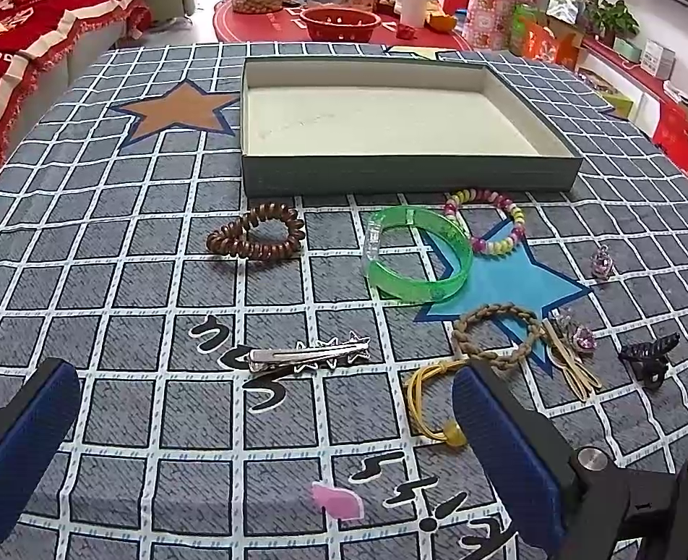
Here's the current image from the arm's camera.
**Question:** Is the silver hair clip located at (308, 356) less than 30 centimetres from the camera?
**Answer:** Yes

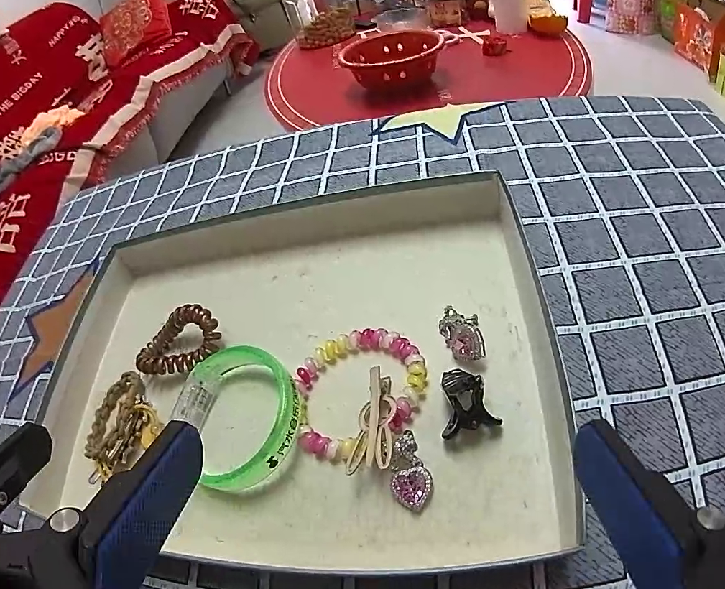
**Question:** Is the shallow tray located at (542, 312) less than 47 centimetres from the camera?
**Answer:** Yes

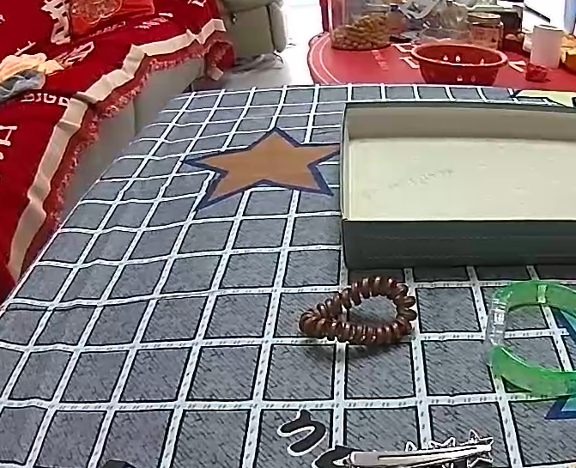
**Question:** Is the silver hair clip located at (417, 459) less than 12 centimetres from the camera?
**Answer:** No

